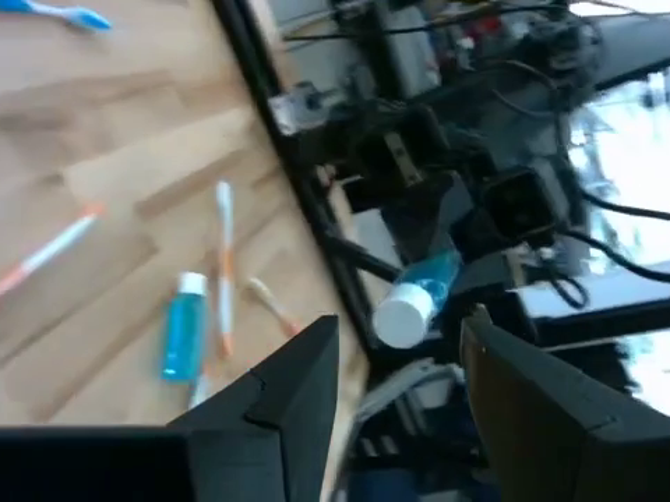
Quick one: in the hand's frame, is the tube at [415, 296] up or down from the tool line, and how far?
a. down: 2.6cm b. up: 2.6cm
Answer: a.
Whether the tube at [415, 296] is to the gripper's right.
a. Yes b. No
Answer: a.
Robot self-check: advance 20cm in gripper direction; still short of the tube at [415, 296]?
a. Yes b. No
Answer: b.
